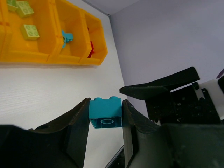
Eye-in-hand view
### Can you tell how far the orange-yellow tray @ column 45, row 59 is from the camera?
I'd say 34.6cm.

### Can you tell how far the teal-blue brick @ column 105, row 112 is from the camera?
I'd say 12.7cm.

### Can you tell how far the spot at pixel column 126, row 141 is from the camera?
I'd say 9.8cm.

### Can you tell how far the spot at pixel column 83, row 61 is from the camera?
I'd say 47.1cm.

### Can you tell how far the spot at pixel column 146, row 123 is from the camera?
I'd say 8.1cm.

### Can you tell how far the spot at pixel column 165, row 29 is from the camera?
I'd say 71.6cm.

